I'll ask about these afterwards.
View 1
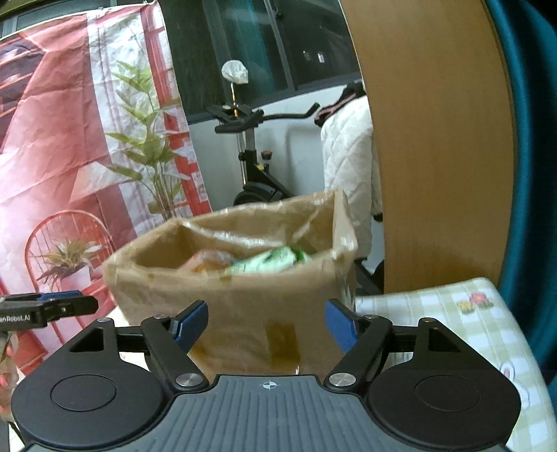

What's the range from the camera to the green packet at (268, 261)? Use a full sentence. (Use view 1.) In camera coordinates, the green packet at (268, 261) has a depth of 338 mm.
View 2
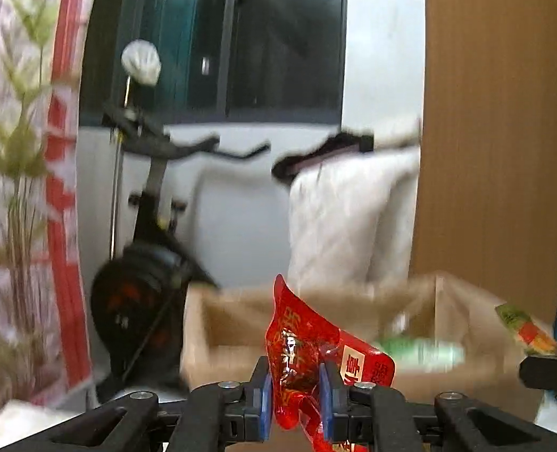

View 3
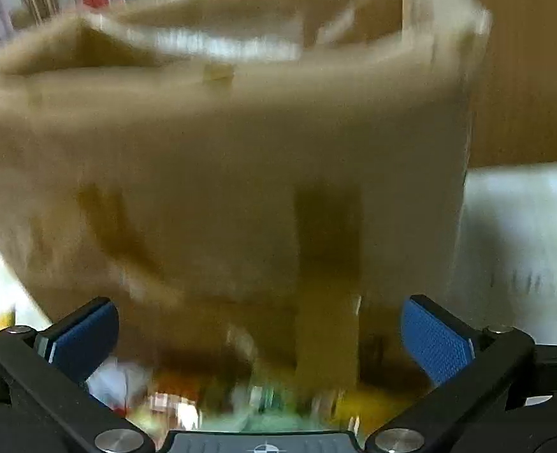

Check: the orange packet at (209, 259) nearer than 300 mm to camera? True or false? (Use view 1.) false
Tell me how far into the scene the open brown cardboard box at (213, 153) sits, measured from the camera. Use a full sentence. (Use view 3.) Along the camera's viewing axis, the open brown cardboard box at (213, 153) is 189 mm out.
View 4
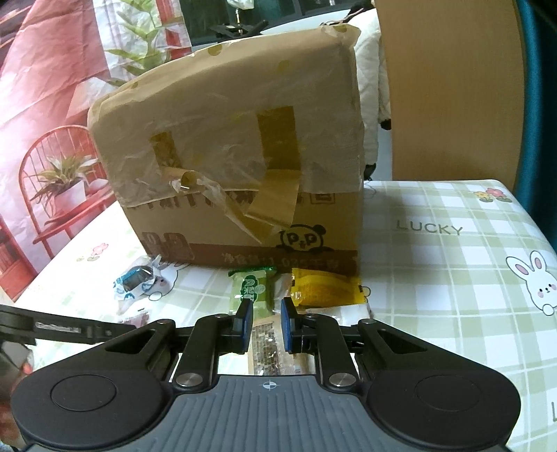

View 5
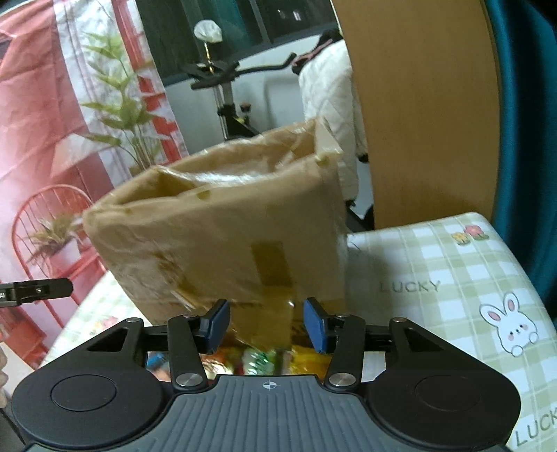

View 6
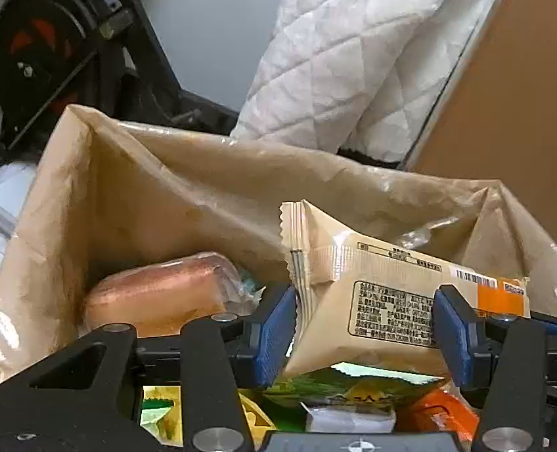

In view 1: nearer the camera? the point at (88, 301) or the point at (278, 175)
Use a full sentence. Comparing the point at (88, 301) and the point at (278, 175), the smaller distance from the camera belongs to the point at (88, 301).
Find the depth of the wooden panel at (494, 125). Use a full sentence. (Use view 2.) The wooden panel at (494, 125) is at a depth of 628 mm.
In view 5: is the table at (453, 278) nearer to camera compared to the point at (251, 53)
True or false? true
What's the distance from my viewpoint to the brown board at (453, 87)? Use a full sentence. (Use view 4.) The brown board at (453, 87) is at a depth of 352 mm.
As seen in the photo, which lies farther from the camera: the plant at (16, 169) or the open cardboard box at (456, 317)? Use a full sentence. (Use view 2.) Comparing the open cardboard box at (456, 317) and the plant at (16, 169), the more distant object is the plant.
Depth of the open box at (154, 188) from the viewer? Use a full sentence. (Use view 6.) From the lens, the open box at (154, 188) is about 283 mm away.
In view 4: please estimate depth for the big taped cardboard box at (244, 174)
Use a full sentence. The z-distance from the camera to the big taped cardboard box at (244, 174) is 216 mm.
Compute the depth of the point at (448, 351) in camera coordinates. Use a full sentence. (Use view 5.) The distance from the camera to the point at (448, 351) is 60 mm.
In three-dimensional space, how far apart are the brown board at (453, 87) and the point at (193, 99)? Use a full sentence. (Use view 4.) The segment joining the brown board at (453, 87) and the point at (193, 99) has a length of 502 mm.
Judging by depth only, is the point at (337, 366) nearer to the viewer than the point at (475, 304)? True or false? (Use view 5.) true
